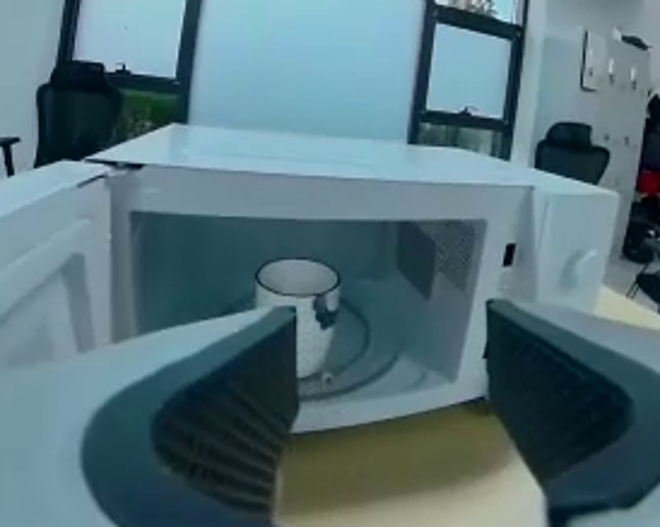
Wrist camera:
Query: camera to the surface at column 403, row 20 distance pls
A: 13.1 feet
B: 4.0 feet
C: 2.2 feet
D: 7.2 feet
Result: D
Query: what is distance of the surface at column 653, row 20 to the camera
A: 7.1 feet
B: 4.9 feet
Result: A
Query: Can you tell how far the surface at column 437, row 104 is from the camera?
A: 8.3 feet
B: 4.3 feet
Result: A
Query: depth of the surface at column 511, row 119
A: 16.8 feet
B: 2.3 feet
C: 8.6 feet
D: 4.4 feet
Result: C
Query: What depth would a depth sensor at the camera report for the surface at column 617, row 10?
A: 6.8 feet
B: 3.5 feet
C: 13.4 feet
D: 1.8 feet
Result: A
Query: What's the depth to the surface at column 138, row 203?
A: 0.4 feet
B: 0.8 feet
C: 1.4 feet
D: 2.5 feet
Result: B
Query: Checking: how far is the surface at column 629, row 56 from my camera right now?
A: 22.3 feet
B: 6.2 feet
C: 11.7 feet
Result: B
